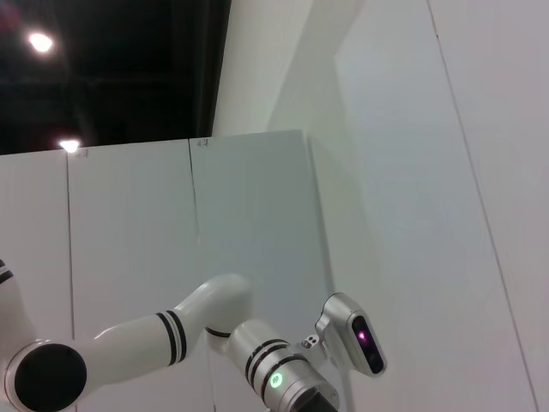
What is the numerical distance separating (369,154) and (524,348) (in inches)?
22.38

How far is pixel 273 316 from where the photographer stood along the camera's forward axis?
1.561 metres

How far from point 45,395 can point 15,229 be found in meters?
1.275

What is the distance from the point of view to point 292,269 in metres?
1.608

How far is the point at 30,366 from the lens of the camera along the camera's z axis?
17.72 inches

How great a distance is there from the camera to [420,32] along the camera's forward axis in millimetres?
883

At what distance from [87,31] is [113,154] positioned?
3.057 metres

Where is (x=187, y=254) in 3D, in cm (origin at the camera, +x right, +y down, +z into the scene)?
(-28.8, 14.4, 160.5)

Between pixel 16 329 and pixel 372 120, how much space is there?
0.826 m

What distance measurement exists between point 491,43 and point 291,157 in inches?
41.73

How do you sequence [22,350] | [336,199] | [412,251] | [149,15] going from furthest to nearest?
1. [149,15]
2. [336,199]
3. [412,251]
4. [22,350]

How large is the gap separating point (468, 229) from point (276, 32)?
4.461ft

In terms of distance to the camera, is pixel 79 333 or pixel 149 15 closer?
pixel 79 333

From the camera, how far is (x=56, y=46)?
14.217 feet

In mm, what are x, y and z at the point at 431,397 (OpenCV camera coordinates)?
(266, 336, 927)

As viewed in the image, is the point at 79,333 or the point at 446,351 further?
the point at 79,333

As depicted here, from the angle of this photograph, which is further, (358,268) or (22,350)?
(358,268)

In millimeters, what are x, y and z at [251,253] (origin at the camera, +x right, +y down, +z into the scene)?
(-90, 143, 1618)

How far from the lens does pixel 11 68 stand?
14.609 ft

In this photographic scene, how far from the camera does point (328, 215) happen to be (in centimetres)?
148.3

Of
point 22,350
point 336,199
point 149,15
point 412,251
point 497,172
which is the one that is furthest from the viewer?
point 149,15

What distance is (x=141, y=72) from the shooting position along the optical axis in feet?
15.696

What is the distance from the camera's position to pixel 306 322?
1.557 metres
